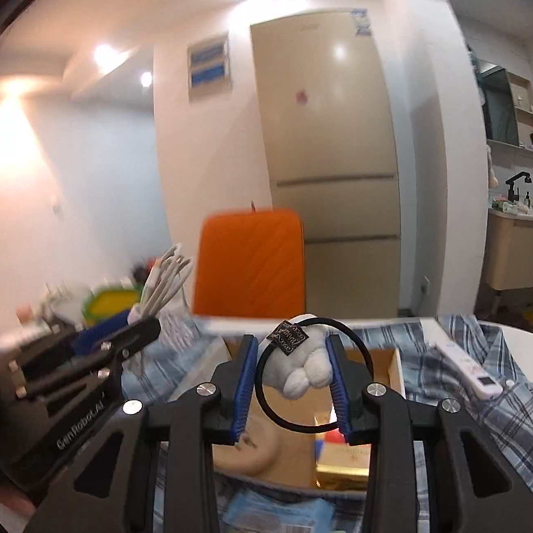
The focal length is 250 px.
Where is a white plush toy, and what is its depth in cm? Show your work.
Location: (306, 367)
Opposite edges: (265, 366), (329, 359)
Span in the image = sqrt((329 - 265)^2 + (366 - 359)^2) = 64 px
Real span: about 2.9 cm
Distance = focal length * real span / span in the image = 250 * 2.9 / 64 = 11.3 cm
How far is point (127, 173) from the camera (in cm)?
242.2
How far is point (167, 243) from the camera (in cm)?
317.6
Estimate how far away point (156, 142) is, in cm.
142.6
